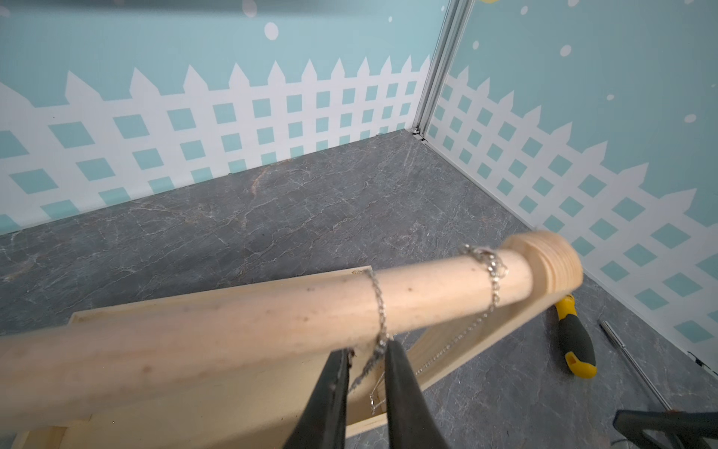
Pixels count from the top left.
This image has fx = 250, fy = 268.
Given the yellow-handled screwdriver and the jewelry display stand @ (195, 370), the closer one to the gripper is the jewelry display stand.
